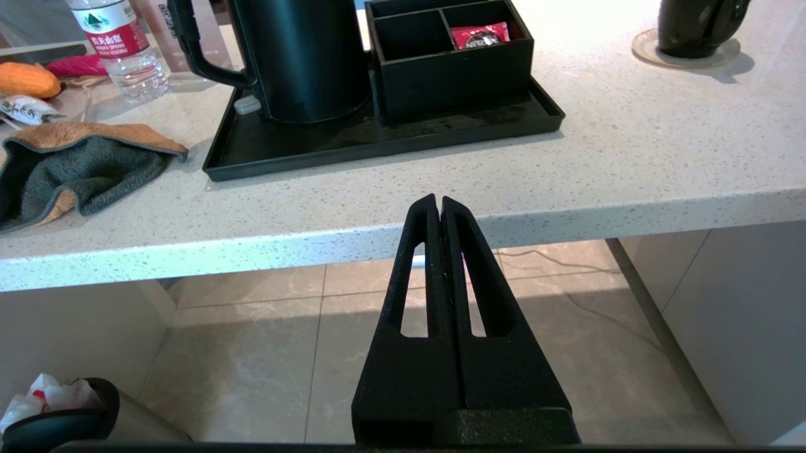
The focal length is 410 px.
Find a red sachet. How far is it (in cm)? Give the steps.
Location: (474, 36)
Endpoints: (454, 38), (508, 32)
Span in pixels = √((508 − 454)² + (38 − 32)²) = 54 px
Real span ≈ 6.3 cm
Depth = focal length × real span / span in pixels = 410 × 6.3 / 54 = 47.8 cm
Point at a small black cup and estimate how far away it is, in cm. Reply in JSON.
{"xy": [698, 22], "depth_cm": 46.4}
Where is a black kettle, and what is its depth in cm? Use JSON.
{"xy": [298, 35], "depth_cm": 40.0}
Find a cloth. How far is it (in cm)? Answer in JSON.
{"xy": [73, 164], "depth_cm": 39.0}
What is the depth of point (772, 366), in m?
0.784
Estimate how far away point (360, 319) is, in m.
1.309
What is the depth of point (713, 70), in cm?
47.4
